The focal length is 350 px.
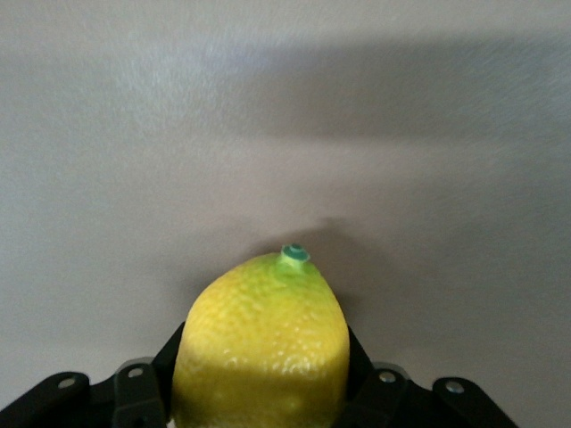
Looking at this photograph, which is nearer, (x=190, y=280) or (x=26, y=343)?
(x=190, y=280)

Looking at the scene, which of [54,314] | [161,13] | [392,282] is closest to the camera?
[161,13]

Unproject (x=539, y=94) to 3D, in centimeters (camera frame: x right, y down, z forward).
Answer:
(8.7, -4.3, 11.9)

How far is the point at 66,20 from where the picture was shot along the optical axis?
0.423ft

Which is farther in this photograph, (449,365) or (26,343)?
(26,343)

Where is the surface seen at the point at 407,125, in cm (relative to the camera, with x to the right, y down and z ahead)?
(4.4, -3.4, 12.7)

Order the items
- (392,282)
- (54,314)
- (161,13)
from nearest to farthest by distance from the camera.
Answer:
(161,13)
(392,282)
(54,314)

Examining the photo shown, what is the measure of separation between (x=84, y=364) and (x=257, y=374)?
13.9cm

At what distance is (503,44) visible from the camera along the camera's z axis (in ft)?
0.377

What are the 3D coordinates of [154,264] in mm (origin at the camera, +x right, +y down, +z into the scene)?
(-62, 22, 161)

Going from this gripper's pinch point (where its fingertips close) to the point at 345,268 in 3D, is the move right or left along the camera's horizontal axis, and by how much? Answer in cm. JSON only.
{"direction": "right", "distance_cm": 3.5}

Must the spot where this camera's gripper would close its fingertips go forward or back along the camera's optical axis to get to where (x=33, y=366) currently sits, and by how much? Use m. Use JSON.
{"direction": "forward", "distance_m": 0.029}

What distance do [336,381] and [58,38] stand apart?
161mm

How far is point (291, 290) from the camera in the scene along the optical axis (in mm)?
115

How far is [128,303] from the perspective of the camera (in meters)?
0.170

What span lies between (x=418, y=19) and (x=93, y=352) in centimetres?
21.5

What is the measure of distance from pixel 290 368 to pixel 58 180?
12.9 centimetres

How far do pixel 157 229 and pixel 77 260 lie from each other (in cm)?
4.7

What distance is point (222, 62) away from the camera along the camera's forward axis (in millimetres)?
127

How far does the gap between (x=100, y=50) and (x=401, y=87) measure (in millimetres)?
114

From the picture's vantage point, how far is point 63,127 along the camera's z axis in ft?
0.470

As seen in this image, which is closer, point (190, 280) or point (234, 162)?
point (234, 162)

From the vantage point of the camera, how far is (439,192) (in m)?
0.134

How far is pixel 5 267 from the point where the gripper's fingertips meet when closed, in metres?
0.137

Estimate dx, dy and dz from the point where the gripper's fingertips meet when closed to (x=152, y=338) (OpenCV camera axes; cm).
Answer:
(-5.9, 0.0, 1.2)

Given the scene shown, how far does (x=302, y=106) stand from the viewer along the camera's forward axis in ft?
0.424

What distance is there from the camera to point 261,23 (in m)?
0.121
